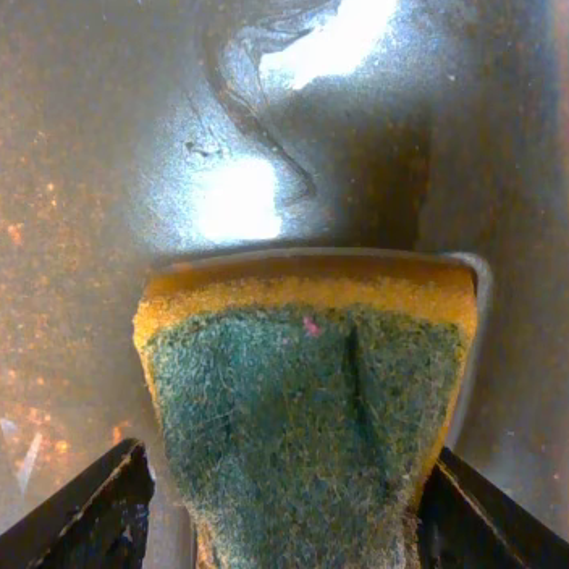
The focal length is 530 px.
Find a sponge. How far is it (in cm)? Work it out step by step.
Location: (303, 348)
Edges: (157, 409), (451, 409)
Apparent size = 451 − 157 = 294 px
Physical size ≈ 4.4 cm
Distance from the camera = focal length × physical size ÷ apparent size = 530 × 4.4 ÷ 294 = 7.9 cm
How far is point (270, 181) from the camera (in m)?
0.09
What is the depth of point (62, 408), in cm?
10.6
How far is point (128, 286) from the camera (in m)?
0.10
